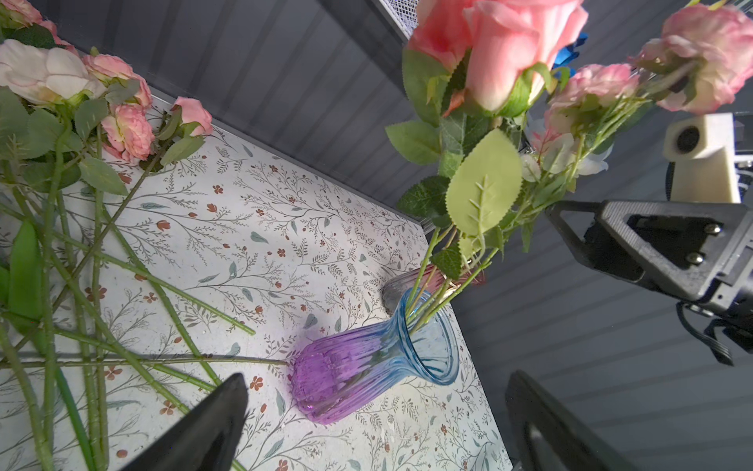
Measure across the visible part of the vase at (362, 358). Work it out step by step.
Real size ≈ 22.5 cm
Edge pixels: (292, 382), (452, 329)
Size in pixels = √((452 - 292)² + (382 - 329)²) = 169 px
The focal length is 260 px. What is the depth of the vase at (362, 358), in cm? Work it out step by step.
Depth = focal length × real size / size in pixels = 260 × 22.5 / 169 = 34.6 cm
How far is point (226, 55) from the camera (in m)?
0.46
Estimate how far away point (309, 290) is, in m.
0.48
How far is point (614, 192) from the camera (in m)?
0.70
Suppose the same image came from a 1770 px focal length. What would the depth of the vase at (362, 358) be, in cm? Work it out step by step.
Depth = focal length × real size / size in pixels = 1770 × 22.5 / 169 = 235.7 cm
